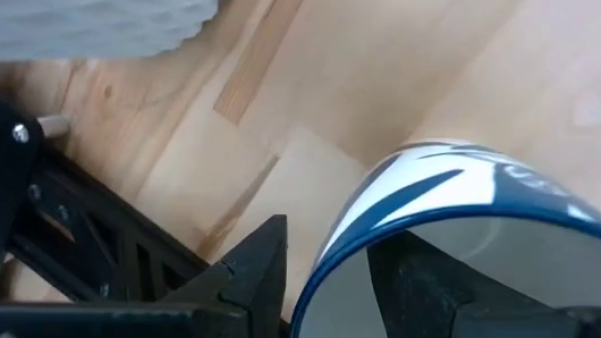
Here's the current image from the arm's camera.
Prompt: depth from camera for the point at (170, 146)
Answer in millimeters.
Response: 206 millimeters

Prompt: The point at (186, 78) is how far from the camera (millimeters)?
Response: 191 millimeters

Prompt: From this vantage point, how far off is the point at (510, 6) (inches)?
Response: 6 inches

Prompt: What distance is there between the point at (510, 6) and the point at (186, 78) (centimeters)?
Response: 15 centimeters

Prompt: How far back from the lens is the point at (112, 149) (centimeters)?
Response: 22 centimeters

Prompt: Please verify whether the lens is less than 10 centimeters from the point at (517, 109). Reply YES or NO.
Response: NO

